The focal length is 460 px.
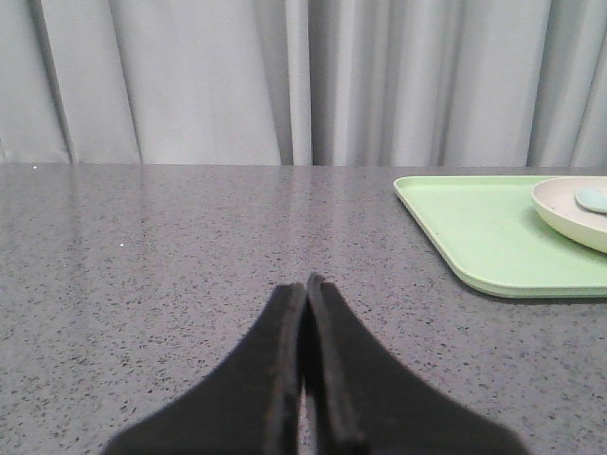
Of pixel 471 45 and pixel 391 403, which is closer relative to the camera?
pixel 391 403

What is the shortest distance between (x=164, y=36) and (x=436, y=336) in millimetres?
493

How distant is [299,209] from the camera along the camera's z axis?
0.482m

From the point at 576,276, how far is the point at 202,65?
1.563ft

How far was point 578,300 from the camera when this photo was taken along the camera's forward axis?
319 mm

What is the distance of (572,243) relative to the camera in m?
0.408

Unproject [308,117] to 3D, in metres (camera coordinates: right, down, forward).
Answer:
(0.006, -0.120, 0.624)

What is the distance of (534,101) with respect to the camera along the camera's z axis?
0.629 metres

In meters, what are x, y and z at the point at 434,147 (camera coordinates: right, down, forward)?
(0.187, -0.085, 0.667)

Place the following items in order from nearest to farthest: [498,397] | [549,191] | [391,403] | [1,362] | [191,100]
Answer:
[391,403], [498,397], [1,362], [549,191], [191,100]

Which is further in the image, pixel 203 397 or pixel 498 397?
pixel 498 397

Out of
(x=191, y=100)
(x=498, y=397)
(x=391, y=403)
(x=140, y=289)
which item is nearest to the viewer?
(x=391, y=403)

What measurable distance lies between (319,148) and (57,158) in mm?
361

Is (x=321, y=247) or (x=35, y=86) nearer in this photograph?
(x=321, y=247)

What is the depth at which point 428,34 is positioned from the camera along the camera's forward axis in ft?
1.926

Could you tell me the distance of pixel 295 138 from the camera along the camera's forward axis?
633 mm

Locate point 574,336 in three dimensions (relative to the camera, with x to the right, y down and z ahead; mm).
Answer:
(162, 78, 281)

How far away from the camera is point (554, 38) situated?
0.604 metres

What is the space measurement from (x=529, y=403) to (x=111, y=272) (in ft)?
0.931

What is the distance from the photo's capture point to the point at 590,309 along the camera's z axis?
310mm

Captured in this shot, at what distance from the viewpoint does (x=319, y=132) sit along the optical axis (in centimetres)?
64.7

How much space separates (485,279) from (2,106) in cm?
62.4

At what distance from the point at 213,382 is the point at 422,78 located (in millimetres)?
595
